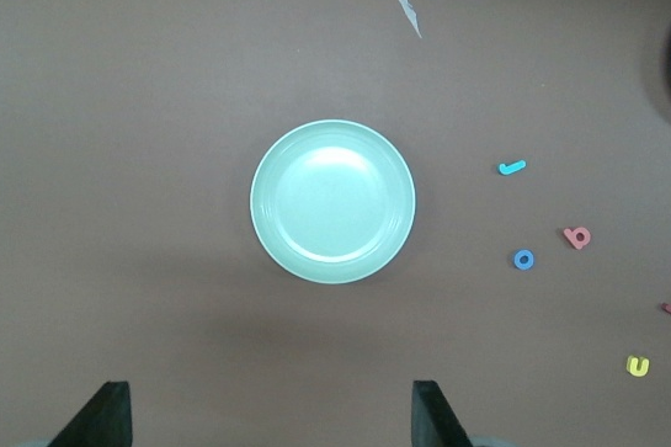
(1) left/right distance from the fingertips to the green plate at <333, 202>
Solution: 5 centimeters to the right.
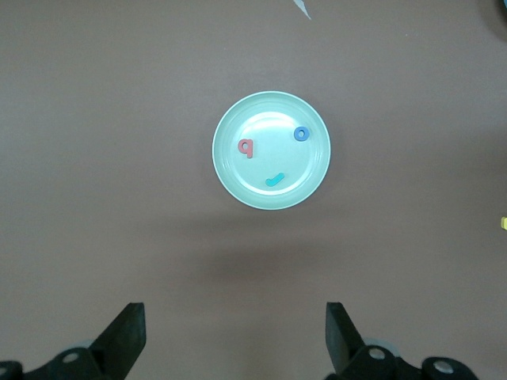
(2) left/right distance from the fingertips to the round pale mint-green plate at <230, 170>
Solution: 4 centimeters to the left.
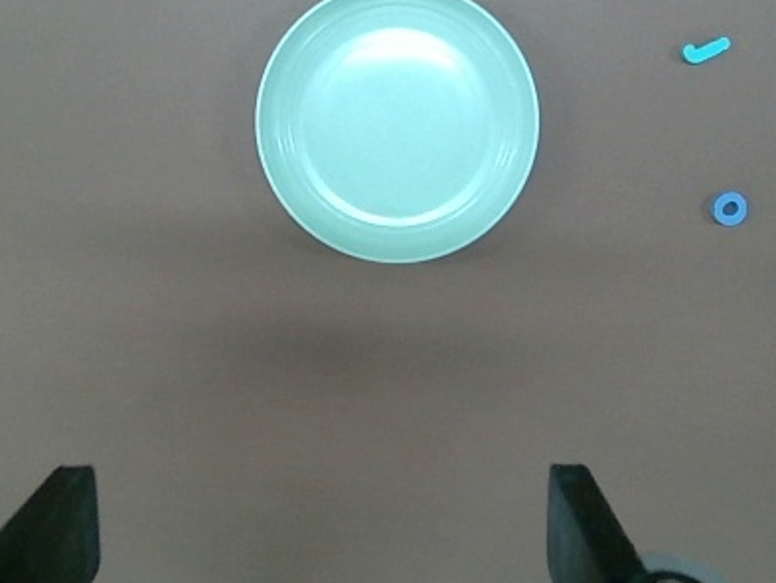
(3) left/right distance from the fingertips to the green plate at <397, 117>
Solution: 3 centimeters to the right.
